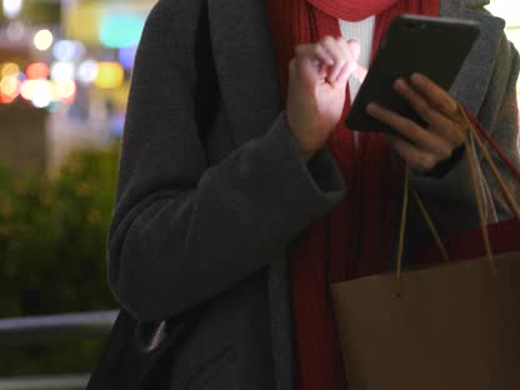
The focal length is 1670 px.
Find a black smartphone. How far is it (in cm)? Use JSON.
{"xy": [409, 59], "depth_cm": 160.3}
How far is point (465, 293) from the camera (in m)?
1.579
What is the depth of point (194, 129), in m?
1.731
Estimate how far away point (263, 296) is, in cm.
173.1
